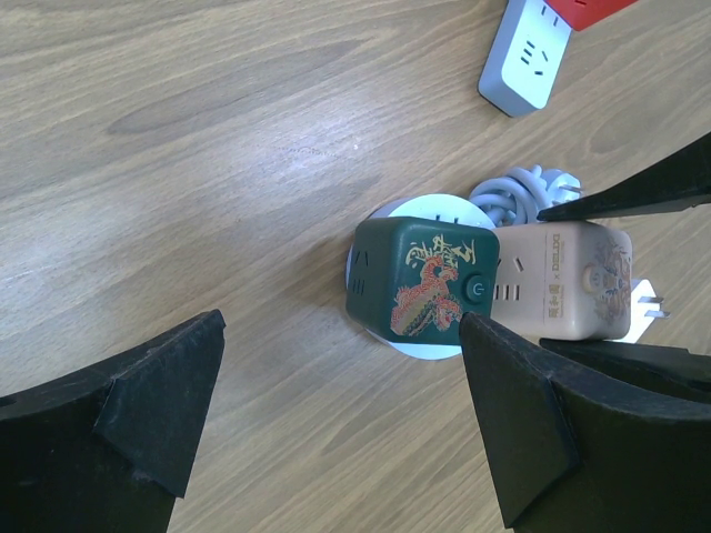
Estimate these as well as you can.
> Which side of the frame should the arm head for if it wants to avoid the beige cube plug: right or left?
Left
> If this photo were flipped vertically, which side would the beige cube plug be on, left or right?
Right
